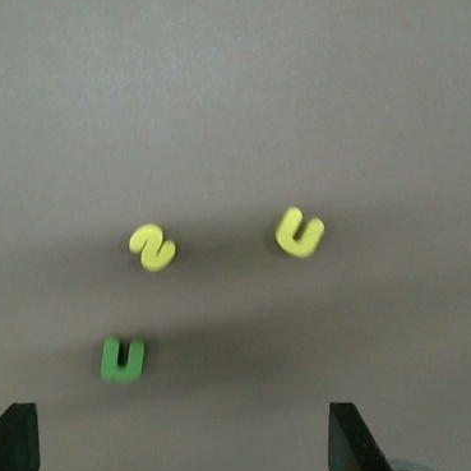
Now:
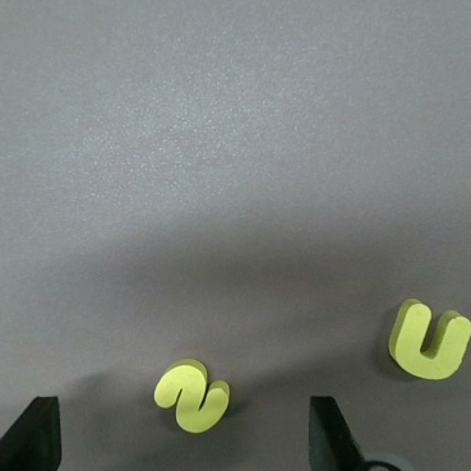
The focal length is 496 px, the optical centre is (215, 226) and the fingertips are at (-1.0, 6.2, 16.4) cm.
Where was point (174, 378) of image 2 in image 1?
[142, 231]
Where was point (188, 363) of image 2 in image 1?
[152, 225]
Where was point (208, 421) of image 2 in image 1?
[162, 264]
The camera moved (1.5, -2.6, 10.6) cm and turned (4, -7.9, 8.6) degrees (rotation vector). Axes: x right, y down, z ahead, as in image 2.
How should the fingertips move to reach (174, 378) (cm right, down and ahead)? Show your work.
Same point in image 1: (142, 231)
Lens distortion: small
With the camera's turn undone = (142, 231) rotated by (-4, 7.9, -8.6) degrees = (215, 271)
Disparity in y = 271 - 378 = -107 px
Pixels from centre = 271 - 226 = 45 px
Depth = (focal length * move down - pixels from centre * move ahead) / disparity = (496 * (-2.6) - 45 * 10.6) / (-107) = (-1289.6 - 477) / (-107) = -1766.6 / (-107) = 16.5 cm
Right of the camera = (x - centre x) * depth / focal length = (174 - 215) * 16.5 / 496 = -1.4 cm
Down from the camera = (y - centre y) * depth / focal length = (378 - 226) * 16.5 / 496 = 5.1 cm
Offset = (right, down, depth) - fingertips = (-1.4, 5.1, 16.5) - (-1.0, 6.2, 16.4) = (-0.4, -1.1, 0.1) cm
Between the fingers? maybe
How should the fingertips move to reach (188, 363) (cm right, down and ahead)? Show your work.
Same point in image 1: (152, 225)
Lens distortion: small
With the camera's turn undone = (152, 225) rotated by (-4, 7.9, -8.6) degrees = (224, 264)
Disparity in y = 264 - 363 = -99 px
Pixels from centre = 264 - 226 = 38 px
Depth = (focal length * move down - pixels from centre * move ahead) / disparity = (496 * (-2.6) - 38 * 10.6) / (-99) = (-1289.6 - 402.8) / (-99) = -1692.4 / (-99) = 17.1 cm
Right of the camera = (x - centre x) * depth / focal length = (188 - 215) * 17.1 / 496 = -0.9 cm
Down from the camera = (y - centre y) * depth / focal length = (363 - 226) * 17.1 / 496 = 4.7 cm
Offset = (right, down, depth) - fingertips = (-0.9, 4.7, 17.1) - (-1.0, 6.2, 16.4) = (0.1, -1.5, 0.7) cm
Between the fingers? maybe
